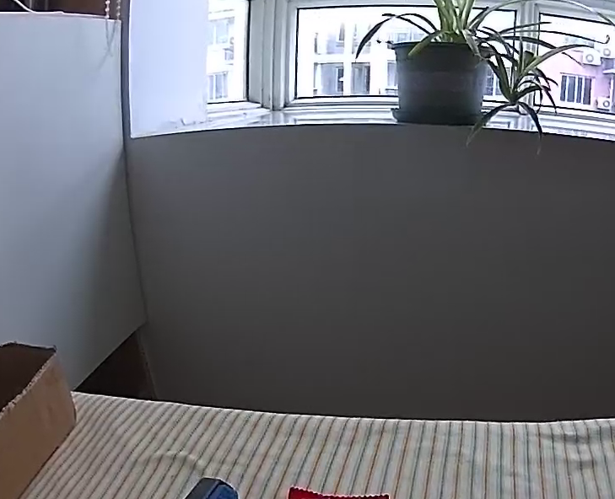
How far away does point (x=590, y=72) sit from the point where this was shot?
approximately 126.4 cm
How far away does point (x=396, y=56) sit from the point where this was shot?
approximately 70.9 cm
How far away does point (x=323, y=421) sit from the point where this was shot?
approximately 36.3 cm
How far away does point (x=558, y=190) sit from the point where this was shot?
approximately 65.9 cm
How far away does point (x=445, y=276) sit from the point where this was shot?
approximately 73.5 cm
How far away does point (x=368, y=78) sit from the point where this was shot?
approximately 143.5 cm
